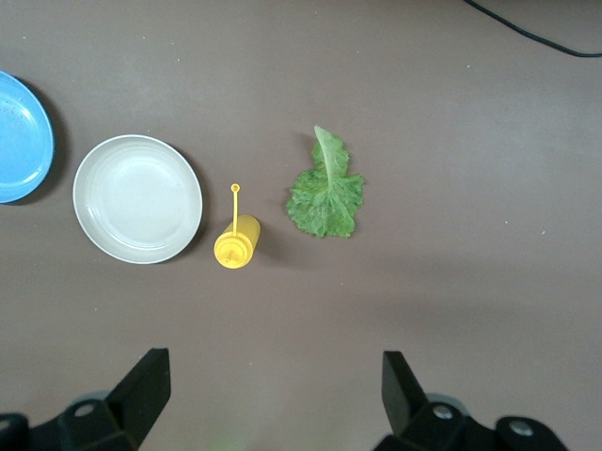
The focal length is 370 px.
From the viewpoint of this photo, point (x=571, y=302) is 61 cm away.
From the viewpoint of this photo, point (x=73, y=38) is 53 cm away.
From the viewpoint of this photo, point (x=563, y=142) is 56 cm away.
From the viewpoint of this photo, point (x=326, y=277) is 60 cm away.
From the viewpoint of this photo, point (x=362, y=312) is 61 cm away.
